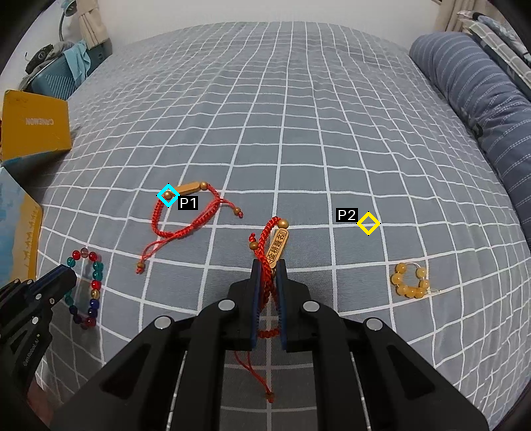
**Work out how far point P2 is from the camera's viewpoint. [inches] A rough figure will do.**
7 inches

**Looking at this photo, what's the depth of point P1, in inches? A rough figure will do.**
7 inches

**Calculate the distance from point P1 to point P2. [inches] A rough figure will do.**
7 inches

